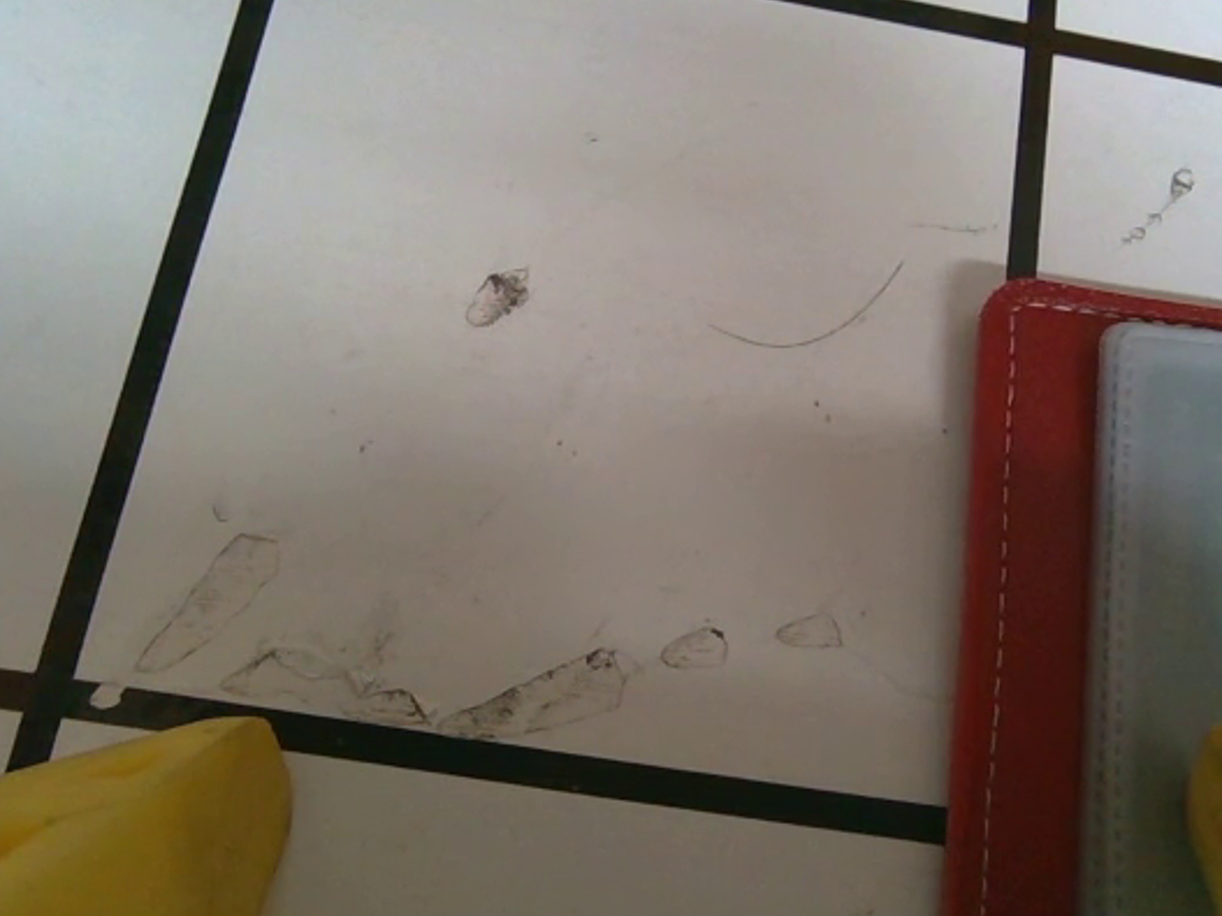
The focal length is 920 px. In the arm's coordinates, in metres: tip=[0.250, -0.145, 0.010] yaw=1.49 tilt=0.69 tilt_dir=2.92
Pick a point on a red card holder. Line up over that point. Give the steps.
Red card holder: pixel (1009, 914)
Where the gripper would land: (730, 761)
Gap right in the image ≈ 0.029 m
Gap up in the image ≈ -0.017 m
Image right, in the arm's axes = (cos(yaw), sin(yaw)) = (cos(1.49), sin(1.49)) = (0.081, 0.997)
Image up, in the arm's axes = (-sin(yaw), cos(yaw)) = (-0.997, 0.081)
Move = gap right × image right + gap up × image up = 0.029 × (0.081, 0.997) + (-0.017) × (-0.997, 0.081) = (0.019, 0.028) m
Target = tip + move = (0.250, -0.145) + (0.019, 0.028) = (0.269, -0.117) m
Distance to move = √(0.019² + 0.028²) = 0.034 m
Already lined up (within 0.02 m)? 0.034 ≥ 0.02, so no
